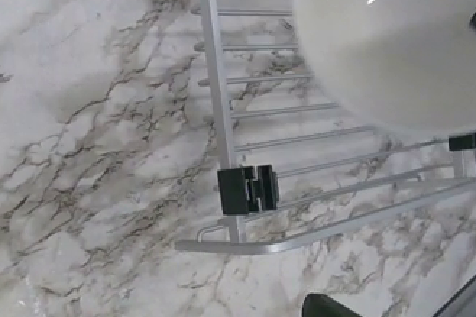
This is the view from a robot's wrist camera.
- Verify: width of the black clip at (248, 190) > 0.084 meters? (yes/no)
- No.
